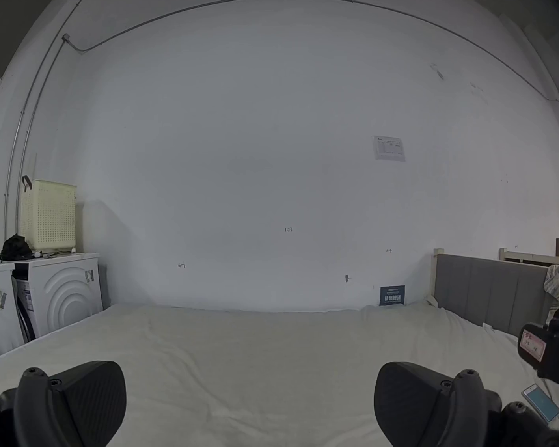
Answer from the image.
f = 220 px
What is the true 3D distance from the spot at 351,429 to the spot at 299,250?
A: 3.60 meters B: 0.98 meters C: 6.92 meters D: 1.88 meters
B
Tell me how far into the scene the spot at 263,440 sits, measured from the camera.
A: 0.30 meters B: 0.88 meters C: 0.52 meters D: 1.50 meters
A
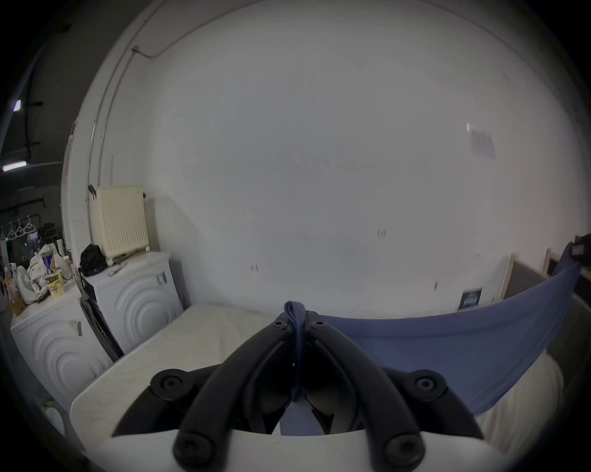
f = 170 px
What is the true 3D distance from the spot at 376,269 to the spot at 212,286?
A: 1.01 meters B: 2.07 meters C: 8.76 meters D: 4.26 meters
A
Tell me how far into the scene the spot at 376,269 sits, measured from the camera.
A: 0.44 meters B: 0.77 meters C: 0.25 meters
B
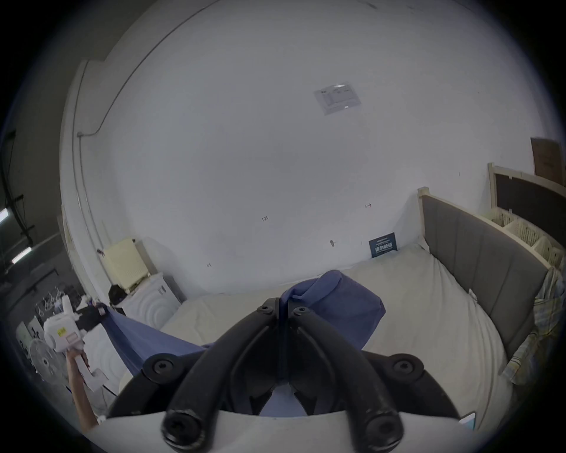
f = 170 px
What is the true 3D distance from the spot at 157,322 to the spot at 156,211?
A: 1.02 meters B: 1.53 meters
A
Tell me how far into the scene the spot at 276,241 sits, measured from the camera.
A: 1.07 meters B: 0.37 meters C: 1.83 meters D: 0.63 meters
A
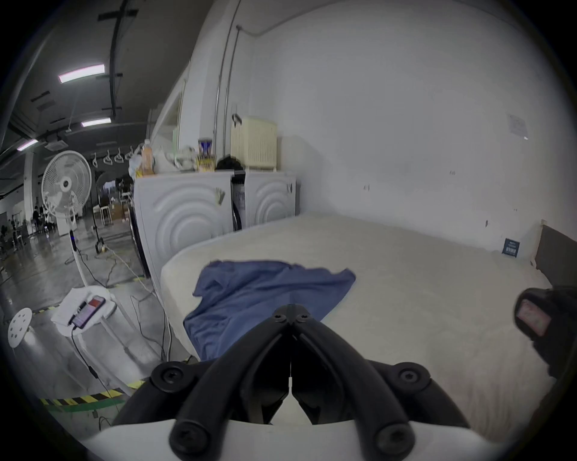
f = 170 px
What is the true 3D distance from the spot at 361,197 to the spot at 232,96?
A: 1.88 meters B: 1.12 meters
A
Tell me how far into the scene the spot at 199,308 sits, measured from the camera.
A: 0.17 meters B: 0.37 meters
B
